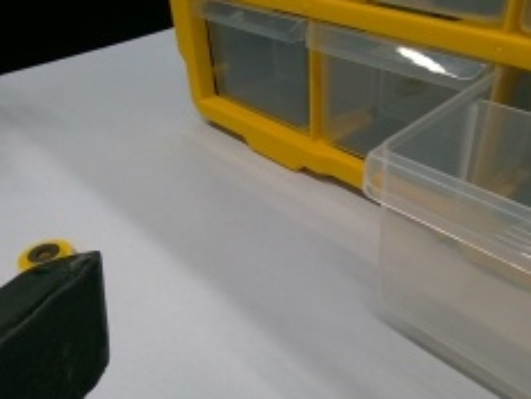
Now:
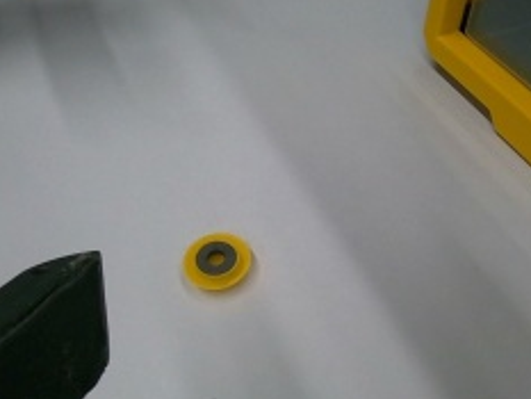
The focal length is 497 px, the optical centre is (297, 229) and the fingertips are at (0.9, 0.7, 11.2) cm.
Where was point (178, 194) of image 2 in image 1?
[12, 228]
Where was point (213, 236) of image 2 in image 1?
[42, 242]
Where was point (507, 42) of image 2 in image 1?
[249, 95]
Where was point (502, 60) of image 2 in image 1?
[245, 105]
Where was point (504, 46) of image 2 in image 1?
[248, 98]
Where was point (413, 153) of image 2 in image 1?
[194, 172]
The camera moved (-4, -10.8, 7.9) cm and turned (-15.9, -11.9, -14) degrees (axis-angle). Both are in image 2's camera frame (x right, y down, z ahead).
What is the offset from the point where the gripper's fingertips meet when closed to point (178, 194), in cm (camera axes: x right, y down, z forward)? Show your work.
Match in image 1: (12, 228)
Lens distortion: small
With the camera's turn undone = (12, 228) rotated by (15.9, 11.9, 14) degrees = (149, 38)
Shift in y = 38 - 194 = -156 px
Pixels from centre = 38 - 229 = -191 px
Depth = (focal length * move down - pixels from centre * move ahead) / shift = (497 * (-10.8) - (-191) * 7.9) / (-156) = (-5367.6 - (-1508.9)) / (-156) = -3858.7 / (-156) = 24.7 cm
Right of the camera = (x - centre x) * depth / focal length = (178 - 297) * 24.7 / 497 = -5.9 cm
Down from the camera = (y - centre y) * depth / focal length = (194 - 229) * 24.7 / 497 = -1.7 cm
Offset = (right, down, depth) - fingertips = (-5.9, -1.7, 24.7) - (0.9, 0.7, 11.2) = (-6.8, -2.4, 13.5) cm
Between the fingers? no
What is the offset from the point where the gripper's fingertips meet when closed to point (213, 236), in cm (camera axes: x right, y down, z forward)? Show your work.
Match in image 1: (42, 242)
Lens distortion: small
With the camera's turn undone = (42, 242) rotated by (15.9, 11.9, 14) degrees = (173, 58)
Shift in y = 58 - 236 = -178 px
Pixels from centre = 58 - 229 = -171 px
Depth = (focal length * move down - pixels from centre * move ahead) / shift = (497 * (-10.8) - (-171) * 7.9) / (-178) = (-5367.6 - (-1350.9)) / (-178) = -4016.7 / (-178) = 22.6 cm
Right of the camera = (x - centre x) * depth / focal length = (213 - 297) * 22.6 / 497 = -3.8 cm
Down from the camera = (y - centre y) * depth / focal length = (236 - 229) * 22.6 / 497 = 0.3 cm
Offset = (right, down, depth) - fingertips = (-3.8, 0.3, 22.6) - (0.9, 0.7, 11.2) = (-4.7, -0.4, 11.4) cm
Between the fingers? no
